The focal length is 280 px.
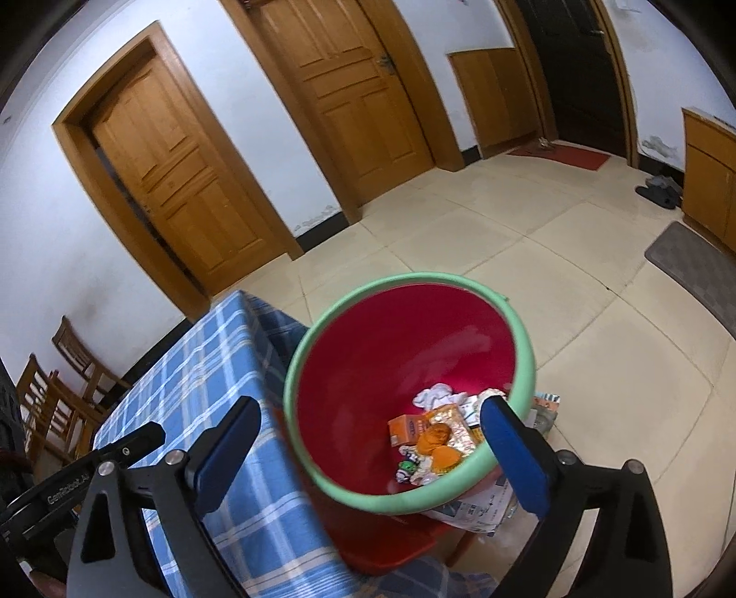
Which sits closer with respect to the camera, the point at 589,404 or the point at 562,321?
the point at 589,404

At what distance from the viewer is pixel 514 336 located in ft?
0.655

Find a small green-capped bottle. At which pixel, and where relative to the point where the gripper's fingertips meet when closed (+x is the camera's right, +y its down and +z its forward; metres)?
(407,469), offset (0.055, 0.182, 0.238)

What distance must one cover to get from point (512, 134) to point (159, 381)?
2572mm

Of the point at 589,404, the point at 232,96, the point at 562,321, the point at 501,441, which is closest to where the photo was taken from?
the point at 501,441

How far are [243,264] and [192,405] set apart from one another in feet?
6.176

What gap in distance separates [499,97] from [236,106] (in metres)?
1.837

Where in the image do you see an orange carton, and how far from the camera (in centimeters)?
(405, 428), 39.6 centimeters

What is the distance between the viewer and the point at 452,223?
4.427 ft

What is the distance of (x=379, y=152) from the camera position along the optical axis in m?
1.799

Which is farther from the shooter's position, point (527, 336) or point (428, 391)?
point (428, 391)

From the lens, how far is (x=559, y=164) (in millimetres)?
1370

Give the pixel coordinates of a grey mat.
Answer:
[690, 262]

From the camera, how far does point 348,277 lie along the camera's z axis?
139.6 cm

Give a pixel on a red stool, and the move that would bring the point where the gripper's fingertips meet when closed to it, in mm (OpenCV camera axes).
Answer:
(382, 538), offset (13, 199, 108)

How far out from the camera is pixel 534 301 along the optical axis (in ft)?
2.752

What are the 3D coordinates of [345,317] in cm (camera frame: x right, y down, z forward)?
(-2.8, -0.2, 33.6)

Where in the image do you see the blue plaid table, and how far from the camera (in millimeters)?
(198, 368), 343 millimeters

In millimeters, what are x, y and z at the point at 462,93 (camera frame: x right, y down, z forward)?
(660, -1600, 1435)

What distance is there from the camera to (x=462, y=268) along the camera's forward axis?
43.26 inches

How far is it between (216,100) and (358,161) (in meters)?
1.072

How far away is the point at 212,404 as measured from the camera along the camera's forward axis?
27.7cm
